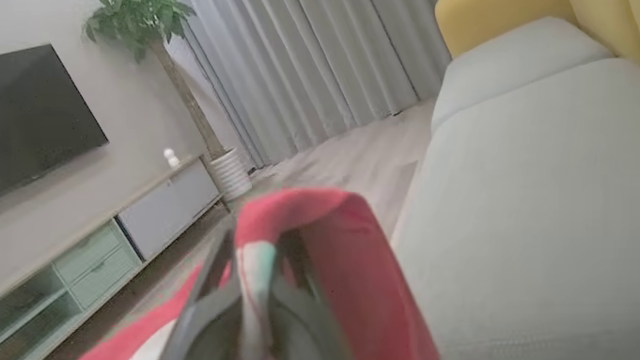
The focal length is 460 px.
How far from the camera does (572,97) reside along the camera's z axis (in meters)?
1.176

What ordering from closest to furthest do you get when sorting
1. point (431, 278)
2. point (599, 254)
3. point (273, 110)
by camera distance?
point (599, 254) → point (431, 278) → point (273, 110)

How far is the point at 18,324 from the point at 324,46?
2.955 metres

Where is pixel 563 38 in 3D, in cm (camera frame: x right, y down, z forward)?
(85.8, -50.4, 178.4)

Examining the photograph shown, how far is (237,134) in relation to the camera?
4.302 m

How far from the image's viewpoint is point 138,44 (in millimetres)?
3440

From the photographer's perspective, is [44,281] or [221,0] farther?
[221,0]

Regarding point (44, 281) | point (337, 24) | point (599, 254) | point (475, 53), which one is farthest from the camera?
point (337, 24)

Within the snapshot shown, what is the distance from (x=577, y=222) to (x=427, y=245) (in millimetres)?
229

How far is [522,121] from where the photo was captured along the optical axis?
3.855 feet

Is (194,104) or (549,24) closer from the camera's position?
(549,24)

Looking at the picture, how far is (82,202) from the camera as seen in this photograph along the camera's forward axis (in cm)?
265.2

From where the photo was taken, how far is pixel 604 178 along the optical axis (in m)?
0.777

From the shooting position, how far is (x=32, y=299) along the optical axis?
6.746 feet

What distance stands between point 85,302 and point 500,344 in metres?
2.135

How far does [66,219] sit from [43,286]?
534 millimetres

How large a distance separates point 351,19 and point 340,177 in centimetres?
150.4

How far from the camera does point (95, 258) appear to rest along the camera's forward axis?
2292mm

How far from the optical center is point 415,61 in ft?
12.199

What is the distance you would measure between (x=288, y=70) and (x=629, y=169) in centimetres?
345.2

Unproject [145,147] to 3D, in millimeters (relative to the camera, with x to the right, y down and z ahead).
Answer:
(-1277, -242, 3264)

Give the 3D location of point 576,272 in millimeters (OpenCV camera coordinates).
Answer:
(315, 115, 617)

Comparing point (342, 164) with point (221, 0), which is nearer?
point (342, 164)
